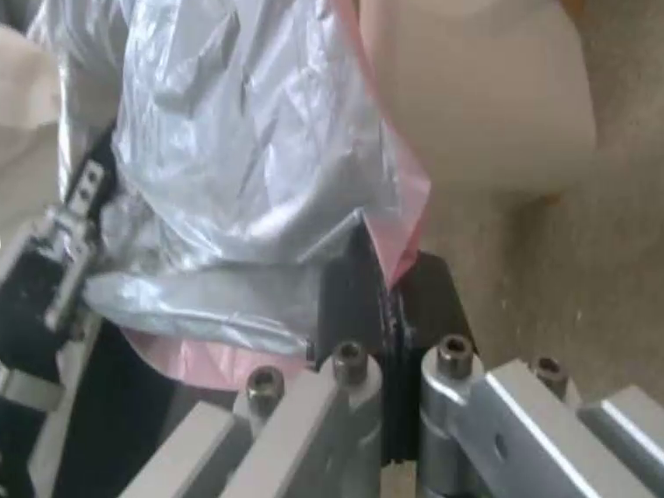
Query: Please tell me the depth of point (48, 383) as seen from the camera. I need it in cm.
Result: About 25.5 cm
Query: Is point (10, 339) nearer than 10 cm to the camera or not? (Y/N)
Result: N
Query: What distance separates point (21, 385) from the camera? I need it in cm.
Result: About 24.2 cm
Query: point (57, 320) or point (337, 76) nearer to camera
Result: Point (337, 76)
